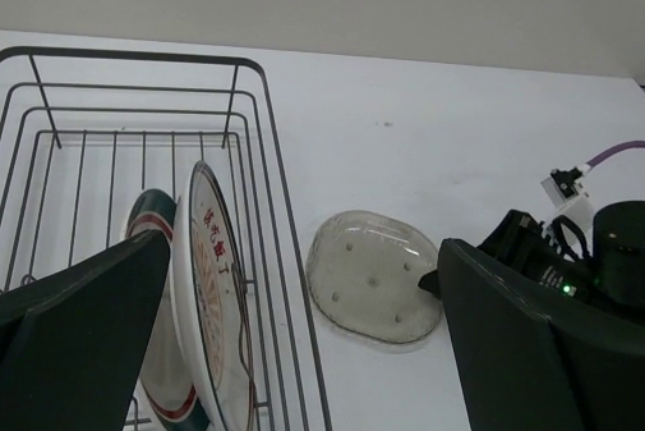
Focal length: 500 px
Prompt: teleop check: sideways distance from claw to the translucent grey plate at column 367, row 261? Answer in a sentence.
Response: Measured left/right from the fingertips, the translucent grey plate at column 367, row 261 sits 5.3 centimeters right.

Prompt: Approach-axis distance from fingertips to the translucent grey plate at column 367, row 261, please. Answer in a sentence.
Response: To be level with the translucent grey plate at column 367, row 261, the gripper must still advance 19.6 centimeters.

